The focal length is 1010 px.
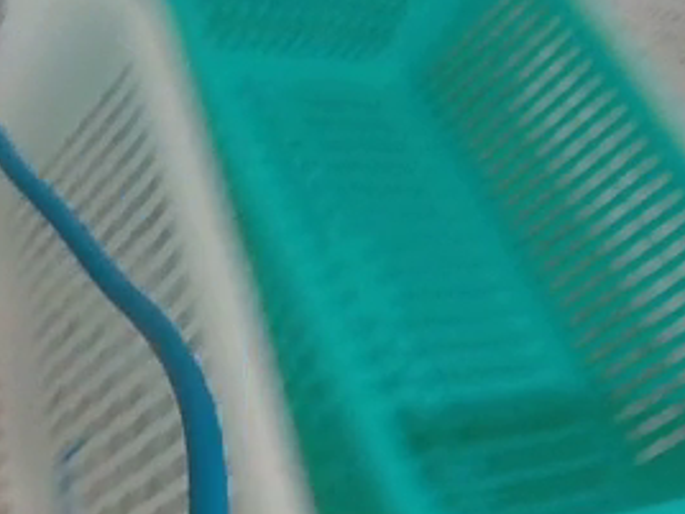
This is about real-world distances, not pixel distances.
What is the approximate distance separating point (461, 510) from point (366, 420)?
0.154 m

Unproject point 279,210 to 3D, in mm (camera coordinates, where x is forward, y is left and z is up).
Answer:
(333, 21, 15)

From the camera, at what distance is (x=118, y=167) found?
342 mm

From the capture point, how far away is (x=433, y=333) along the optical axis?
0.493 metres

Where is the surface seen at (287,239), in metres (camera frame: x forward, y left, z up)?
(0.326, 0.018, 0.006)

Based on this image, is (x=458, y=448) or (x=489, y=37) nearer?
(x=458, y=448)

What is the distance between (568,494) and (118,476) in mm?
241

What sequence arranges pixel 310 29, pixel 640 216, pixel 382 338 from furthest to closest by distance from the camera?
pixel 310 29, pixel 640 216, pixel 382 338

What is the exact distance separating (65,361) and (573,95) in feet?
1.028

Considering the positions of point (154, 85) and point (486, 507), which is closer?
point (154, 85)

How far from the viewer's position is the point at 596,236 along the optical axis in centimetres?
52.5

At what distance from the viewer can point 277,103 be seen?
54.3cm

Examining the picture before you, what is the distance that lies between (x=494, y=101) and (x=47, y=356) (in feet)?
1.028

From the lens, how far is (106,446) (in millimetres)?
313

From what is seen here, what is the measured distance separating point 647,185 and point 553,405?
114 mm

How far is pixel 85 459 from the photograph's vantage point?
32.0cm

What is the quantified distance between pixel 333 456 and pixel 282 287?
0.188 feet

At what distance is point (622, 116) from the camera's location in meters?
0.523

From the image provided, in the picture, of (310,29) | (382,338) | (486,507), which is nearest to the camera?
(486,507)

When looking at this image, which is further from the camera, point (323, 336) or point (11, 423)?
point (11, 423)

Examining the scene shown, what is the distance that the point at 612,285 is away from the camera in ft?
1.696

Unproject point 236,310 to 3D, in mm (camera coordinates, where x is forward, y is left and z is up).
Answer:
(295, 31, -16)

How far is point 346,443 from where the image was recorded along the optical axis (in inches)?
12.37
